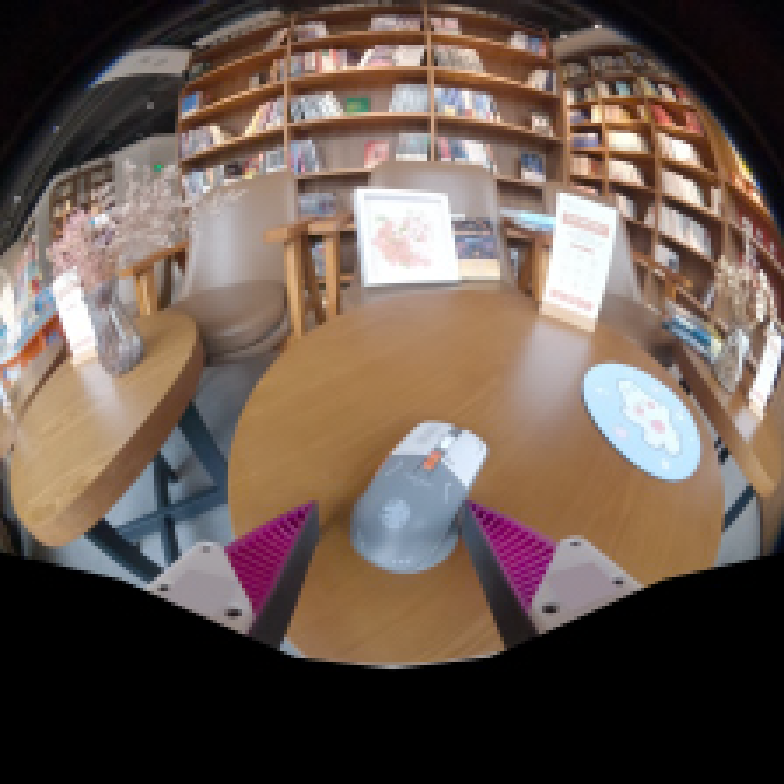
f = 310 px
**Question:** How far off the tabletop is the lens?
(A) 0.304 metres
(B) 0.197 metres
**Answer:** B

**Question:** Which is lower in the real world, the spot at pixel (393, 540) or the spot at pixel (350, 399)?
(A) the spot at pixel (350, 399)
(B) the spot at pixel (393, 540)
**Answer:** A

